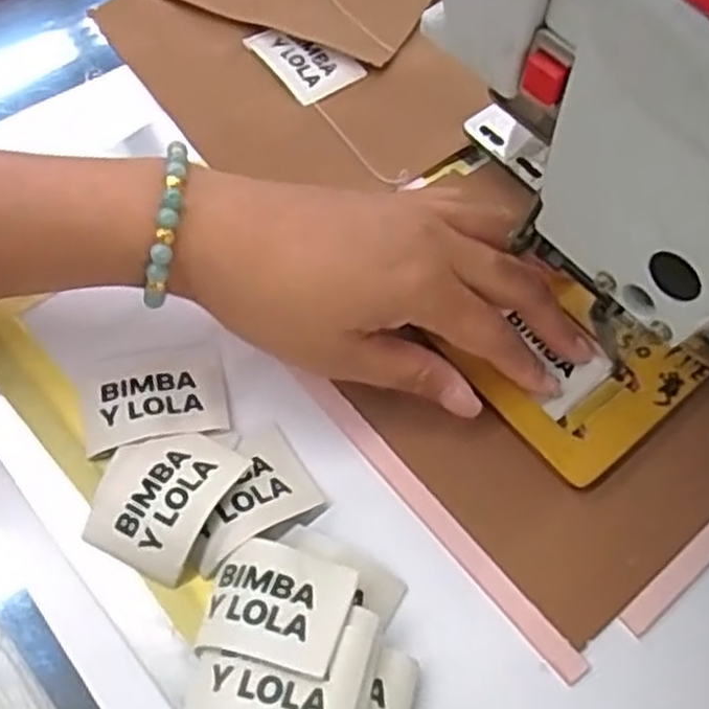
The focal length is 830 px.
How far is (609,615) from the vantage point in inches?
12.13

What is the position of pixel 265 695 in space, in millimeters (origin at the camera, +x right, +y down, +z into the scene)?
(-28, 109, 265)

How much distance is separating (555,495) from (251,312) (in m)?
0.141

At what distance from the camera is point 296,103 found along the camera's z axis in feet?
1.377

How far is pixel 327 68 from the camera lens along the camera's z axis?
0.428 meters

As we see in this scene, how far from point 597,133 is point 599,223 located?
3.3cm

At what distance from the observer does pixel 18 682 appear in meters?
0.303

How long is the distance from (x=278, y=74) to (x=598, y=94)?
233mm

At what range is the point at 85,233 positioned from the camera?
284mm

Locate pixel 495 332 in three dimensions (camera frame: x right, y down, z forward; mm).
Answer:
(54, -9, 315)

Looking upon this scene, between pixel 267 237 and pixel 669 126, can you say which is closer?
pixel 669 126

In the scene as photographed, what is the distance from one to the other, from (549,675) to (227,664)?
11.5cm

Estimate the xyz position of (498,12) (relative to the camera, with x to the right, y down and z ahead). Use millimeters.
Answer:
(43, -103, 245)

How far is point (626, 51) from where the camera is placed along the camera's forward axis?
0.213 meters

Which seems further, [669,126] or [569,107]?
[569,107]

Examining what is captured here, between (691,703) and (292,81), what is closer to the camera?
(691,703)

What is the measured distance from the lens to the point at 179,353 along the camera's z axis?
34.8 cm

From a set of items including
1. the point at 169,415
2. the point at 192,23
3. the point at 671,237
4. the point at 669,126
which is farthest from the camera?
the point at 192,23

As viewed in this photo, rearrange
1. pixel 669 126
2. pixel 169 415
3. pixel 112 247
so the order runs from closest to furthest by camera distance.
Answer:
pixel 669 126 < pixel 112 247 < pixel 169 415

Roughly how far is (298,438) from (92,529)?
0.084 metres

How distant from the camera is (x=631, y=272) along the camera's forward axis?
0.873 feet

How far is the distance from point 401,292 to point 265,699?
14.2 centimetres

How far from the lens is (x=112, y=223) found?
28.4cm
